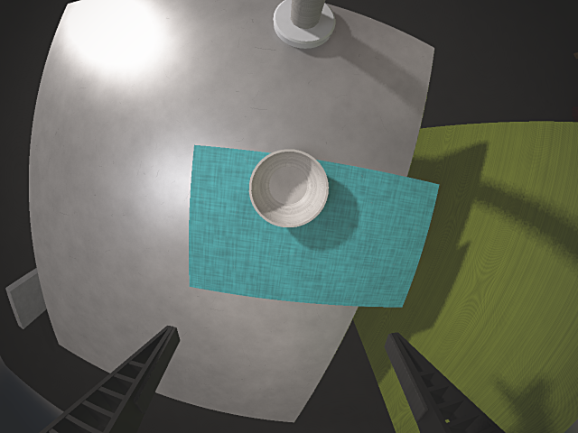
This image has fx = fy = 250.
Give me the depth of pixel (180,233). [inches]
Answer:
15 inches
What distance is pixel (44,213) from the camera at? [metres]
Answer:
0.35 metres
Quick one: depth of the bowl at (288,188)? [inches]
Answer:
14 inches
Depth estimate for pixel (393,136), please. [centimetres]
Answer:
34 centimetres
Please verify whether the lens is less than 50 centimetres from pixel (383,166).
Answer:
Yes
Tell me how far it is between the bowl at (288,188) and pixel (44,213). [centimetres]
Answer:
53 centimetres
